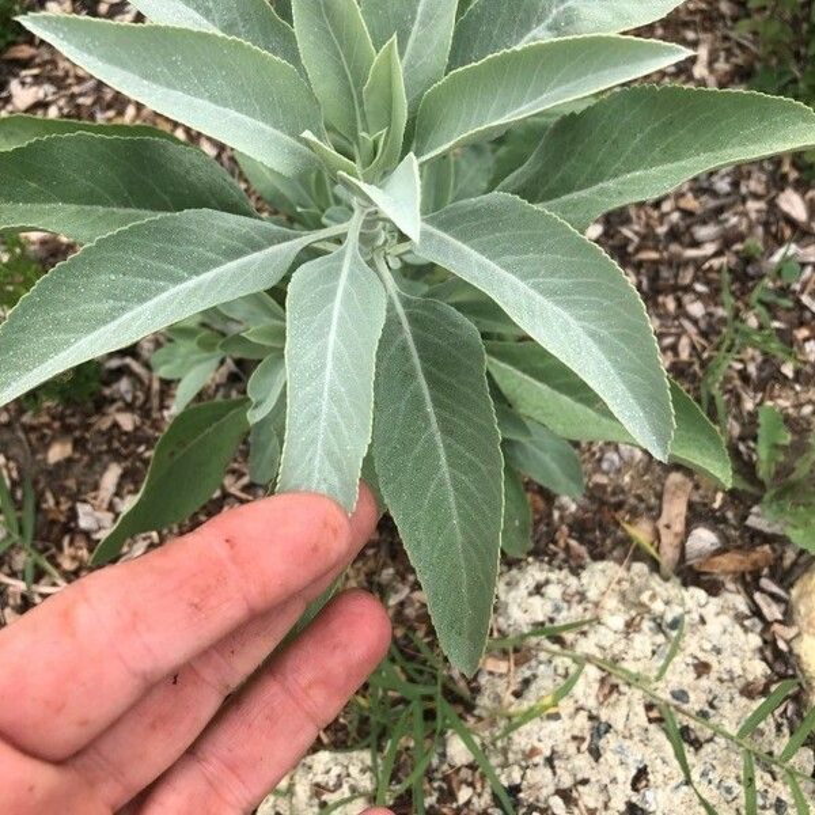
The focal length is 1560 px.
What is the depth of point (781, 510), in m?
0.518
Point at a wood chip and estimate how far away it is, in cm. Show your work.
Pixel: (673, 522)
Opposite edges: (666, 577), (679, 473)
Size in the image = sqrt((679 - 666)^2 + (577 - 473)^2) = 105 px
Real size: about 3.6 cm
Depth = focal length * real size / size in the image = 1560 * 3.6 / 105 = 53.5 cm
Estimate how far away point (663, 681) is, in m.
0.514
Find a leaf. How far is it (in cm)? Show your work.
Pixel: (442, 466)
Opposite edges: (417, 300), (469, 673)
Size in the image = sqrt((469 - 417)^2 + (673 - 300)^2) = 377 px
Real size: about 9.6 cm
Depth = focal length * real size / size in the image = 1560 * 9.6 / 377 = 39.7 cm
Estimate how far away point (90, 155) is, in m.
0.382
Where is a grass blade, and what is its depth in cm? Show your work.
Pixel: (682, 754)
Opposite edges: (660, 705), (708, 814)
Size in the image = sqrt((708 - 660)^2 + (814 - 705)^2) = 119 px
Real size: about 3.7 cm
Depth = focal length * real size / size in the image = 1560 * 3.7 / 119 = 48.5 cm
